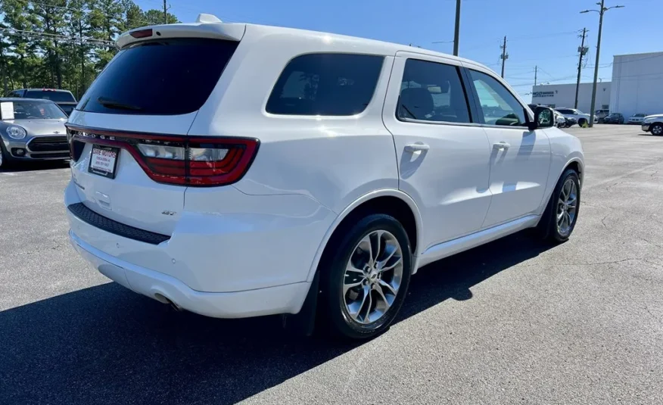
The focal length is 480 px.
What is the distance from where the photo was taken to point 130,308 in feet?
11.7

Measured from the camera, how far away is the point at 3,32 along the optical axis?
151 ft

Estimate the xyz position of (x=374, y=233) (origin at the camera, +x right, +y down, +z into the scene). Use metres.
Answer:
(0.27, 0.19, 3.00)

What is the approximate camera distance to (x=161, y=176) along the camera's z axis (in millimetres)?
2373

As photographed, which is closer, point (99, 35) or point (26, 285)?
point (26, 285)

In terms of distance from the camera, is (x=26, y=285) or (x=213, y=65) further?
(x=26, y=285)

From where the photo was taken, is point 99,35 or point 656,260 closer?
point 656,260

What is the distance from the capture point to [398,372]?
2785 millimetres

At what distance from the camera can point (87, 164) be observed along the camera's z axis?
2904 millimetres

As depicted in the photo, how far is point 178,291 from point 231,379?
25.7 inches

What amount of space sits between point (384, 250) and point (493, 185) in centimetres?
137

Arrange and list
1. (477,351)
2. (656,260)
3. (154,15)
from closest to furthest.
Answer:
(477,351) → (656,260) → (154,15)

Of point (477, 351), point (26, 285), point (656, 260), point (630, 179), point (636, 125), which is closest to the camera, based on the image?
point (477, 351)

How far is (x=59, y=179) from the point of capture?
368 inches

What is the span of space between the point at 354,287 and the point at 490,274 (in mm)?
1904

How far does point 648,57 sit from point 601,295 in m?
71.7

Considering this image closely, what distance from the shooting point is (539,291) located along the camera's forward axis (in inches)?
158

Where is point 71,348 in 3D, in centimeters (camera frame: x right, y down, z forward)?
(-161, 90, 298)

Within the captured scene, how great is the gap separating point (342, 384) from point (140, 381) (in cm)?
111

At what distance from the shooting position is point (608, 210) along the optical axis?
7.16 metres

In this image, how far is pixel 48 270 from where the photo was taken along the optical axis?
170 inches

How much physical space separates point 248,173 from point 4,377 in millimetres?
1826

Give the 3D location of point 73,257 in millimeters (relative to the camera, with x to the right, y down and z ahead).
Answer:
(-2493, 535, 4664)
